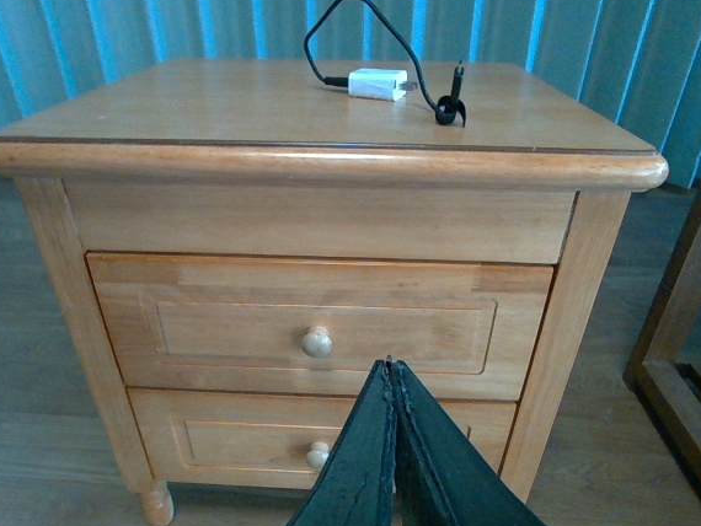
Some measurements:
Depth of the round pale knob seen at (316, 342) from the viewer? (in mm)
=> Roughly 399 mm.
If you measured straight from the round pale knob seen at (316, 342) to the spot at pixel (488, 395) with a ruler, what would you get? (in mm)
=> Roughly 173 mm.
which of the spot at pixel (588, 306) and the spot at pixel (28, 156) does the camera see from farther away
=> The spot at pixel (588, 306).
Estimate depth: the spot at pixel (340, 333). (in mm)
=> Roughly 417 mm.
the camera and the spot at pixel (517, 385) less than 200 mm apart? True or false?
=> False.
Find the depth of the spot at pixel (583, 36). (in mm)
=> Roughly 1391 mm.
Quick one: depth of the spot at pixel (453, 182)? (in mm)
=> Roughly 335 mm.
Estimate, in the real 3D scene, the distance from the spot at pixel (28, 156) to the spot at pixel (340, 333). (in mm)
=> Roughly 266 mm.
